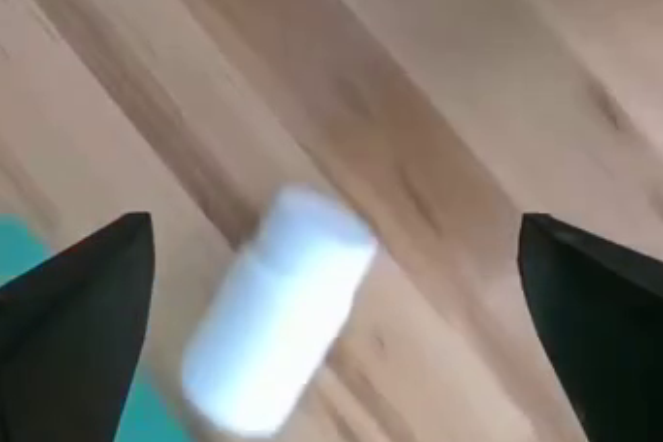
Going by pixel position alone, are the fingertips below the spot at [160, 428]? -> No.
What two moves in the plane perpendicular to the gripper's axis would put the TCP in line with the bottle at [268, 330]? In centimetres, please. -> Shift 1.6 cm left and 6.7 cm down.
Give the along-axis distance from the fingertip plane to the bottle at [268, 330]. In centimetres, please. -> Looks like 5.9 cm.
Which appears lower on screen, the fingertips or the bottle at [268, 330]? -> In the image, the bottle at [268, 330] appears lower than the fingertips.
